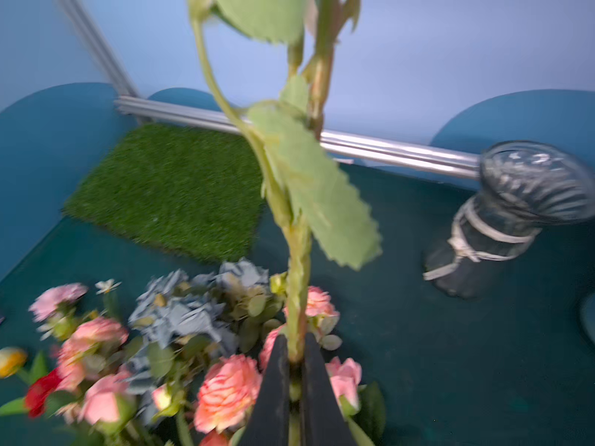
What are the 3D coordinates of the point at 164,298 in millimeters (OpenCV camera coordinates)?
(-185, 97, 346)

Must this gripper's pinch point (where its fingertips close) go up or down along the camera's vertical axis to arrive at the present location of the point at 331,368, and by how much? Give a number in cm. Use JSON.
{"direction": "down", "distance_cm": 13.0}

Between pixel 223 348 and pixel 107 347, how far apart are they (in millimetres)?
179

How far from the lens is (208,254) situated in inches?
18.87

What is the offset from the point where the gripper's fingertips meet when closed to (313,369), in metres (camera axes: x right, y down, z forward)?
(0.003, -0.003, -0.015)

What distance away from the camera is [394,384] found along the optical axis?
1.175 feet

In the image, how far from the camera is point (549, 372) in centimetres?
35.1

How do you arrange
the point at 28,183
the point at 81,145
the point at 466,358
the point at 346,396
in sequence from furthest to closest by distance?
the point at 81,145, the point at 28,183, the point at 466,358, the point at 346,396

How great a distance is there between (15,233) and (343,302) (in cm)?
69.8

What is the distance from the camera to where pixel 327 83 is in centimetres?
6.7

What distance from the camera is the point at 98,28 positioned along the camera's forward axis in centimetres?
56.5

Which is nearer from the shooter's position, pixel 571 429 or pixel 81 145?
pixel 571 429

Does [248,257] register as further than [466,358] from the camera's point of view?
Yes

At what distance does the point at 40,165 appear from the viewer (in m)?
0.549

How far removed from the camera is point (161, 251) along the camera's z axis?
1.644ft

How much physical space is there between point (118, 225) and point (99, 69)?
1.339 ft

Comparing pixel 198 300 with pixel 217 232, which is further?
pixel 217 232

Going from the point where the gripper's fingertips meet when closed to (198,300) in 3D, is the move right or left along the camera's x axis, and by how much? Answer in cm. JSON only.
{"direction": "left", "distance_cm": 13.0}

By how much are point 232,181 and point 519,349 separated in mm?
570

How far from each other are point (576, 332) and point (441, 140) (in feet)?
1.061

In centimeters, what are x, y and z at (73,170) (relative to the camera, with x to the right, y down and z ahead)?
(-57.2, -12.6, 61.3)

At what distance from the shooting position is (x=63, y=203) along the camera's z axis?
1.967ft

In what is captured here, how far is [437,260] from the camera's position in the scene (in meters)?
0.377

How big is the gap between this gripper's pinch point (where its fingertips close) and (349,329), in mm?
329

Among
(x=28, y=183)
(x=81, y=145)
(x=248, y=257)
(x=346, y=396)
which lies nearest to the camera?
(x=346, y=396)

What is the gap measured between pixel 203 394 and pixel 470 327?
14.74 inches

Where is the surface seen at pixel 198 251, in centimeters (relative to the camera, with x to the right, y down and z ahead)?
(-19.4, 5.0, 48.6)
